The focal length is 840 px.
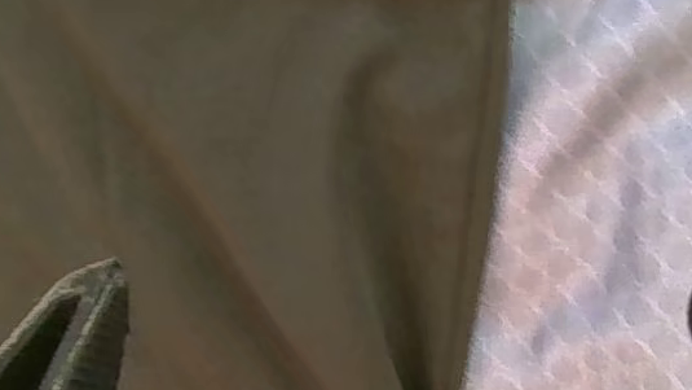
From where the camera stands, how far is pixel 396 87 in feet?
0.590

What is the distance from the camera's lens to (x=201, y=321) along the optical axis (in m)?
0.201

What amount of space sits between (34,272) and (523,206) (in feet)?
0.438

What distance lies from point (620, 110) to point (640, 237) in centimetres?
2.6

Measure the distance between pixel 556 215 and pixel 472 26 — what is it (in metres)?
0.042

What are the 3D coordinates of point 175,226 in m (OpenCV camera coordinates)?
(-0.041, 0.008, 0.200)

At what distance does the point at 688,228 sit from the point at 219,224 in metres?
0.101

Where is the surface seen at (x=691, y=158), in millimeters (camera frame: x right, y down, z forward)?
(67, -7, 162)

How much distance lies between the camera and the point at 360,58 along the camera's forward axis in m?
0.180

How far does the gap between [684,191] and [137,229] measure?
0.125 m

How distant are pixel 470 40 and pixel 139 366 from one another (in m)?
0.117

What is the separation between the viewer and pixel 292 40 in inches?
7.25

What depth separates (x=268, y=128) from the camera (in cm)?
18.8

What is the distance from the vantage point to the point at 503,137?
17.6cm

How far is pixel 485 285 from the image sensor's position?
18.0 centimetres

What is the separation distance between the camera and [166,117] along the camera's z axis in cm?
19.6

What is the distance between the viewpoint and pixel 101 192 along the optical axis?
210 millimetres

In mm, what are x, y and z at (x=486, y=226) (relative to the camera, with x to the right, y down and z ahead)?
(30, 7, 177)
